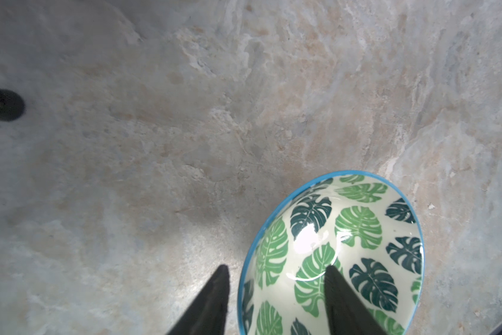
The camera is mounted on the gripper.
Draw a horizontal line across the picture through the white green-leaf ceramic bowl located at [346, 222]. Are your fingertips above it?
no

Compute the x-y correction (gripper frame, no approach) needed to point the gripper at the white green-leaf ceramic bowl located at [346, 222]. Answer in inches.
2.2 inches to the right; 1.0 inches down

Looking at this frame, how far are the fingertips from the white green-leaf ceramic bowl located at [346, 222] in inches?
around 3.4 inches

